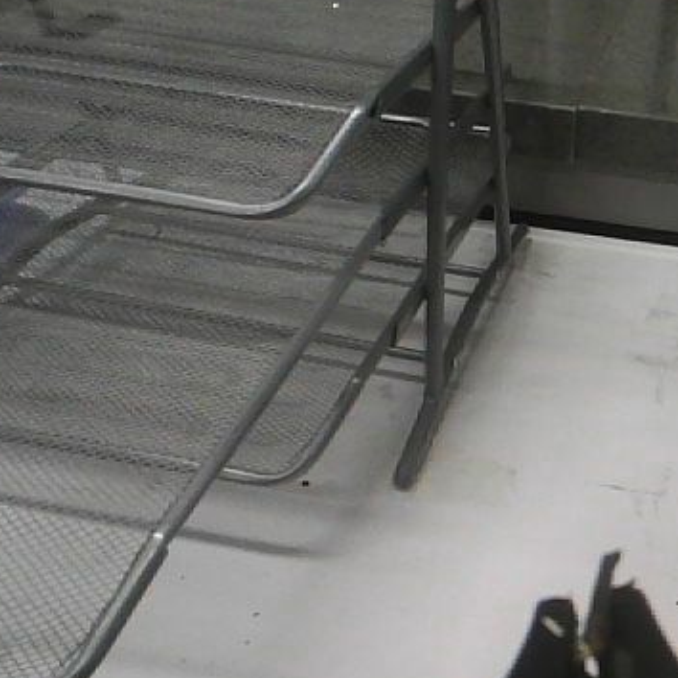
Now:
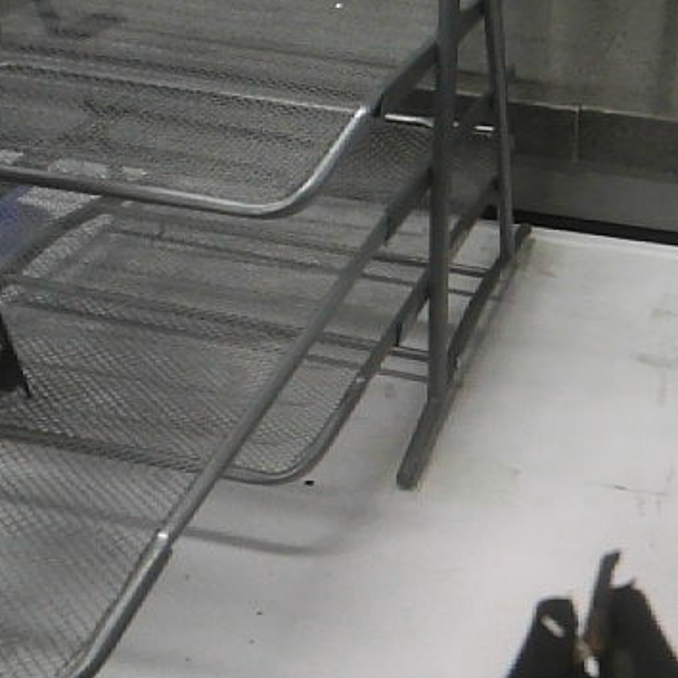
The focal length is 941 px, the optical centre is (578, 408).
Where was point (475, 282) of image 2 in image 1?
[472, 282]
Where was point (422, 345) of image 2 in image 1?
[418, 345]
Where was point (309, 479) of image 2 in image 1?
[305, 480]
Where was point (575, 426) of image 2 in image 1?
[572, 426]
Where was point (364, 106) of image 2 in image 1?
[360, 106]
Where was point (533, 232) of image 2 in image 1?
[530, 232]
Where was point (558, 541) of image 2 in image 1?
[555, 541]
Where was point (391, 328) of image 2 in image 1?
[388, 328]
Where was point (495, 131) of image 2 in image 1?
[491, 131]
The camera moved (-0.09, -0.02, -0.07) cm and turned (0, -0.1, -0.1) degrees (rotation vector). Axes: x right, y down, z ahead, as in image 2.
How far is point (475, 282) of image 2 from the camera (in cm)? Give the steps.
Same point in image 1: (472, 282)
Lens distortion: small
With the camera's turn undone = (472, 282) rotated by (0, 0.1, 0.1) degrees = (474, 282)
Parallax in x = 474 - 475 = -1 px, too small to triangulate
Depth by eye ≈ 61.5 cm
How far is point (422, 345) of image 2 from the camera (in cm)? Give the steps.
Same point in image 1: (418, 345)
Lens distortion: small
With the camera's turn undone = (418, 345) rotated by (0, 0.1, 0.1) degrees = (420, 345)
Parallax in x = 420 - 422 = -2 px, too small to triangulate
Depth by eye ≈ 55.2 cm
